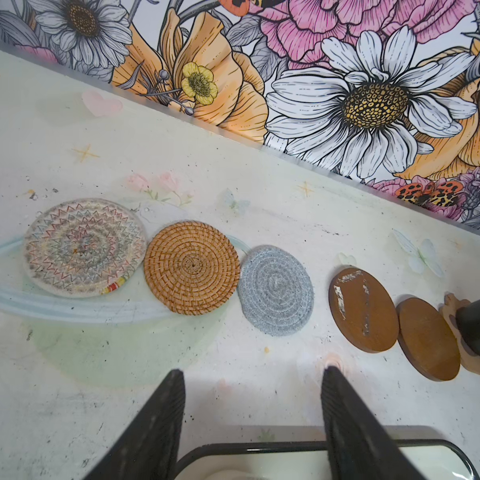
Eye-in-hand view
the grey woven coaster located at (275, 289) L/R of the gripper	right
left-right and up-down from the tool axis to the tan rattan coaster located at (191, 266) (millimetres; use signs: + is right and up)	-69, -83
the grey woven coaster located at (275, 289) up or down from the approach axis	down
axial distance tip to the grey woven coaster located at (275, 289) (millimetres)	207
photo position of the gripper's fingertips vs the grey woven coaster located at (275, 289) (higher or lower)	lower
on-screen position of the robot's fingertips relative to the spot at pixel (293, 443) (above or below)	above
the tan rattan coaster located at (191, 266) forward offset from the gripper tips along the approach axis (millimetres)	197
